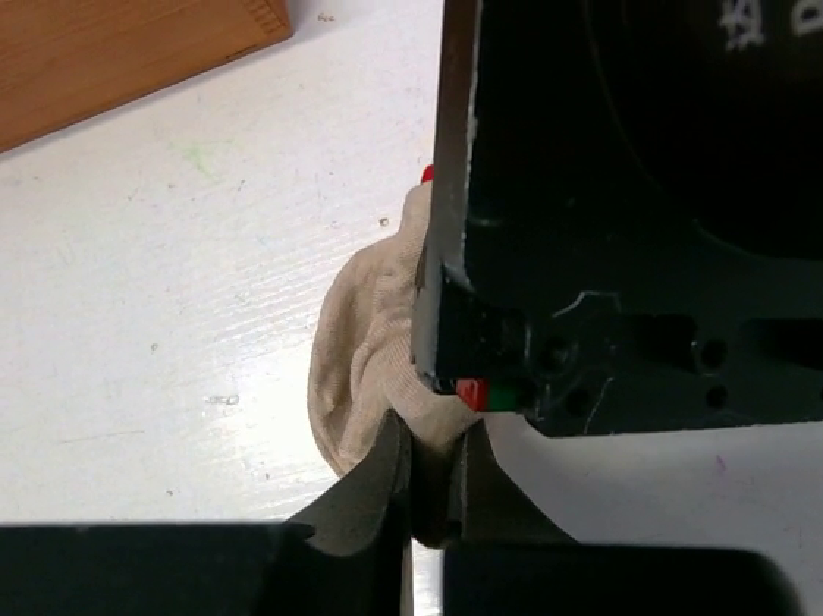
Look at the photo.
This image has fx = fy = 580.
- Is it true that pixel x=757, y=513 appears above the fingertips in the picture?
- No
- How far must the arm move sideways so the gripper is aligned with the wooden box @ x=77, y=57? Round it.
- Left: 12 centimetres
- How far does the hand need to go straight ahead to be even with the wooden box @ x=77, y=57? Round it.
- 10 centimetres
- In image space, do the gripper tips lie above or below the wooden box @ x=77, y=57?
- Below
